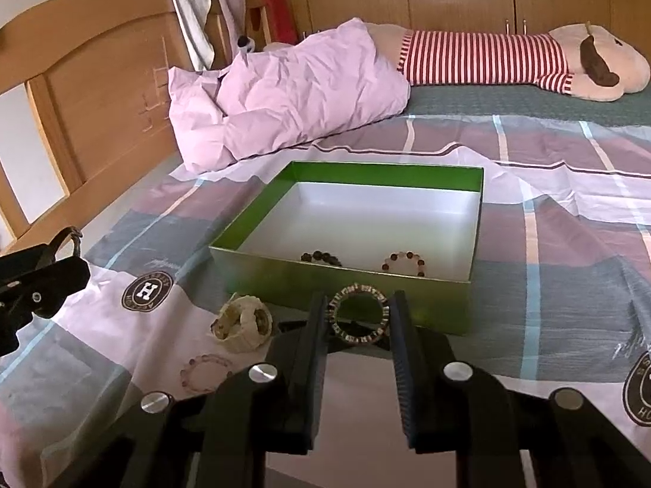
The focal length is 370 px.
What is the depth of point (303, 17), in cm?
126.9
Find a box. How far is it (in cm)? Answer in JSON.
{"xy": [359, 213], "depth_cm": 51.6}
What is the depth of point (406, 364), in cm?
8.3
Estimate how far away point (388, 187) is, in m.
0.497
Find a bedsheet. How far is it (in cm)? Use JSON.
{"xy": [629, 264], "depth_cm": 31.7}
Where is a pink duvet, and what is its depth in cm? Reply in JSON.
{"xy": [329, 84], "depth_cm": 76.6}
